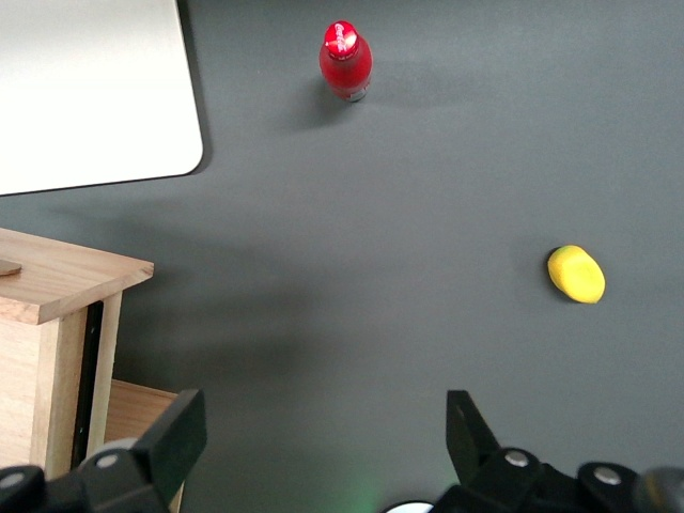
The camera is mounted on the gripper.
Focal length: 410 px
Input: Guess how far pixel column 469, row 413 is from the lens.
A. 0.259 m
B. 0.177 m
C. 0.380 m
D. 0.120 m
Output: D
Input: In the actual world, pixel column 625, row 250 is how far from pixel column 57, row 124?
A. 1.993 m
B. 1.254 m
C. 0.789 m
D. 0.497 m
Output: C
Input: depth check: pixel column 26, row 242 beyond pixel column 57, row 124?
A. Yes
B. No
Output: B
